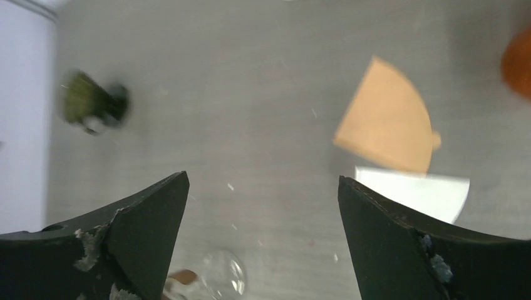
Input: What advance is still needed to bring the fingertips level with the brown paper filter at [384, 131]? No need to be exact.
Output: 14 centimetres
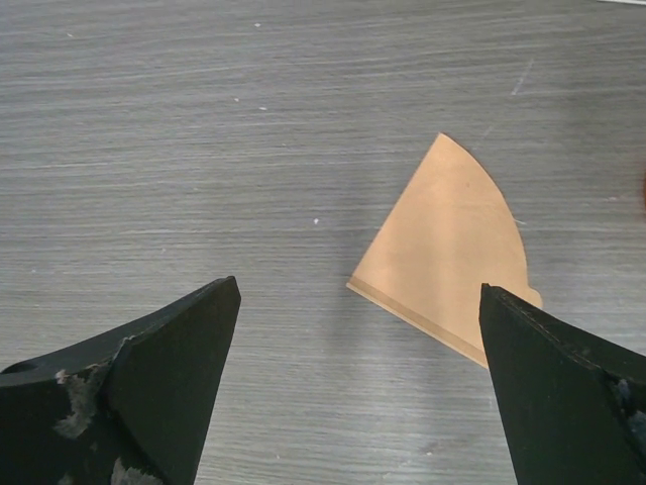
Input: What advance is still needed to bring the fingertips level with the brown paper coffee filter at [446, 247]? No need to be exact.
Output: 10 centimetres
